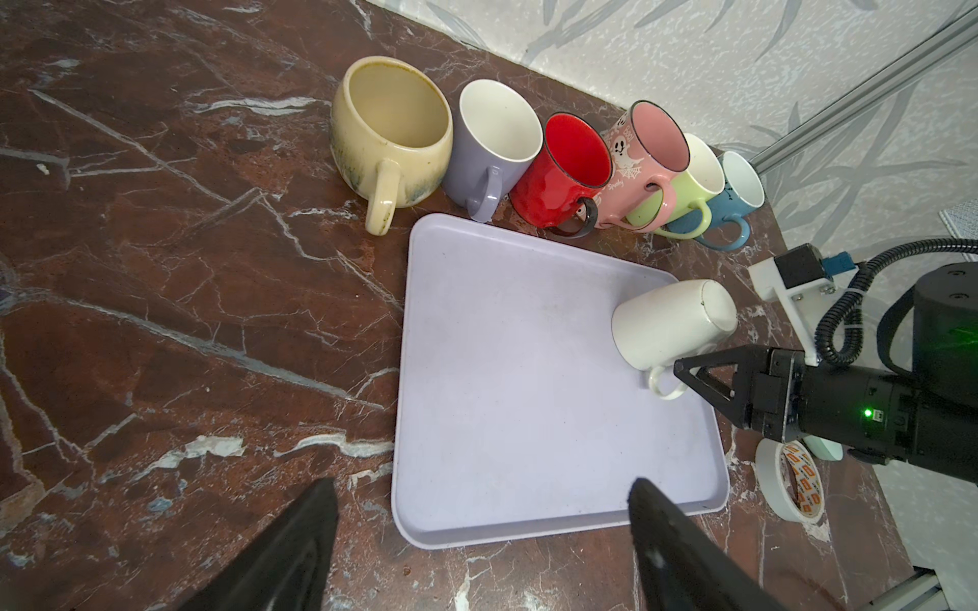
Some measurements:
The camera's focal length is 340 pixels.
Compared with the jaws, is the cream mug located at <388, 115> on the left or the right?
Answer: left
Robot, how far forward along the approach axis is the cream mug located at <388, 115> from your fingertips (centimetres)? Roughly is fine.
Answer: approx. 30 cm
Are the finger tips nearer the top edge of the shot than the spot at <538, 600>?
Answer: yes
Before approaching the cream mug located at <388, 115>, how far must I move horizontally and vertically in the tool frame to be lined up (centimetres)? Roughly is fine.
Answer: 9 cm left; 9 cm up
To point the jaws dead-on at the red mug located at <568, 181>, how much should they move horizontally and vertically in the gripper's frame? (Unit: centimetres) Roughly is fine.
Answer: 8 cm right; 4 cm up
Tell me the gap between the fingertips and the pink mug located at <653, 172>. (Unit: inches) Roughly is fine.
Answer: approx. 14 in
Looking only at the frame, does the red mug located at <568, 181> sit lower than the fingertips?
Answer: no
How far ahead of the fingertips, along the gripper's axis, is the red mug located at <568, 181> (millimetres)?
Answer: approx. 290 mm
